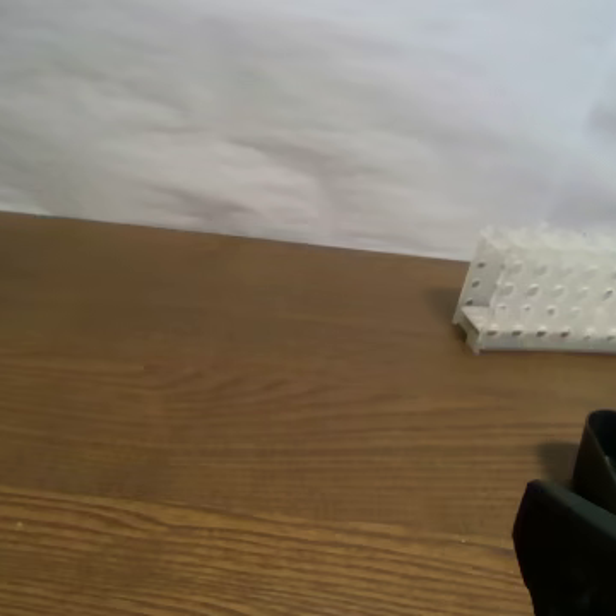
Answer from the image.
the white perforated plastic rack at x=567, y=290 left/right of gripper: right
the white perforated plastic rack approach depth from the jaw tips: 33.9 centimetres
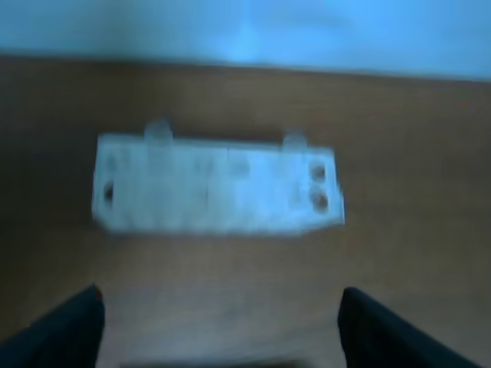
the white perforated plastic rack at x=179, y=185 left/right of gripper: left
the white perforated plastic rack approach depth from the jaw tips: 14.0 centimetres
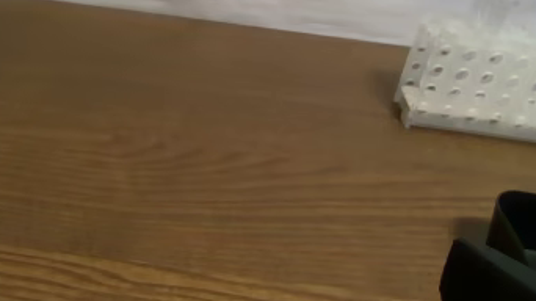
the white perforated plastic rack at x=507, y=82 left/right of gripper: right
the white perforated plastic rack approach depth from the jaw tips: 33.1 centimetres
